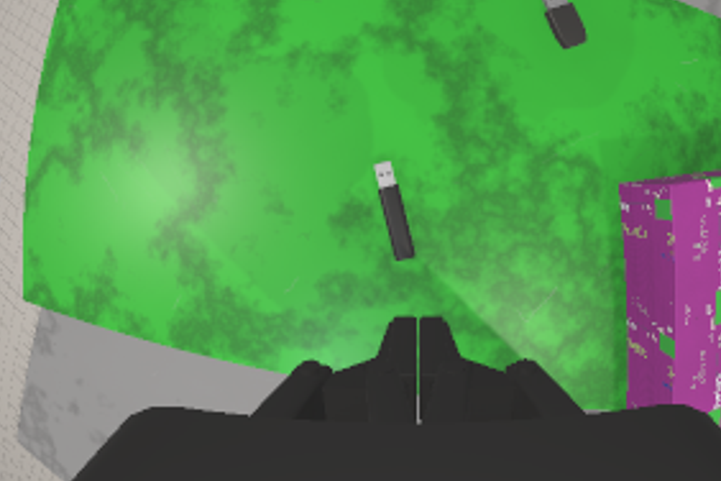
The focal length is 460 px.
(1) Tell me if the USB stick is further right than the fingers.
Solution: yep
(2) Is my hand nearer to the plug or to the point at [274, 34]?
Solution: the plug
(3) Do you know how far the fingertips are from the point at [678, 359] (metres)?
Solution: 0.143 m
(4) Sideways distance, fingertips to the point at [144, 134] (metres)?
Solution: 0.152 m left
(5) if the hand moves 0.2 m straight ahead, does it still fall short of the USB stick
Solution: nope
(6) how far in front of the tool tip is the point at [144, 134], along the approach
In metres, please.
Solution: 0.114 m
